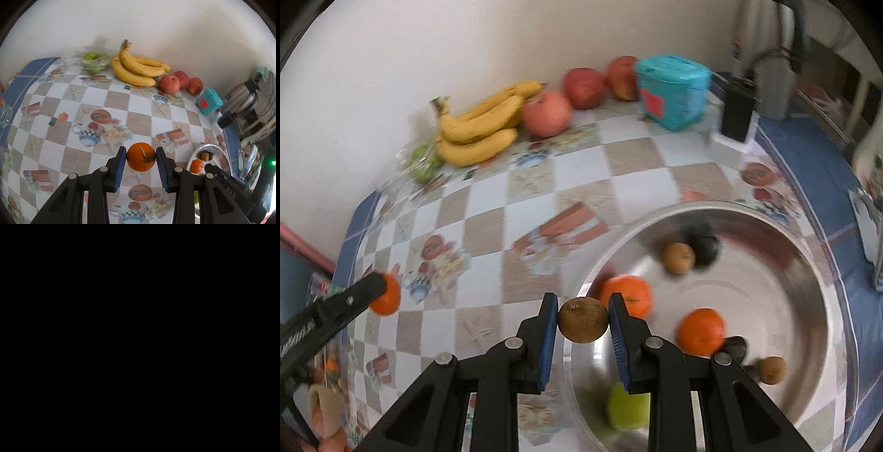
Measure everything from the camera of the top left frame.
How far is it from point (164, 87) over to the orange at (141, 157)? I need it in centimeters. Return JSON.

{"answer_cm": 29.3}

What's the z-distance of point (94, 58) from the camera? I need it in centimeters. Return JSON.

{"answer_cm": 33.3}

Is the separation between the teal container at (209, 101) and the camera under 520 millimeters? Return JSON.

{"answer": true}

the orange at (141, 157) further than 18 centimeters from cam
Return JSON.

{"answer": false}

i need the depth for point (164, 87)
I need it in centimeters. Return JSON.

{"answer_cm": 34.3}

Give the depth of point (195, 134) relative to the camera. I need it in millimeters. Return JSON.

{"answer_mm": 308}

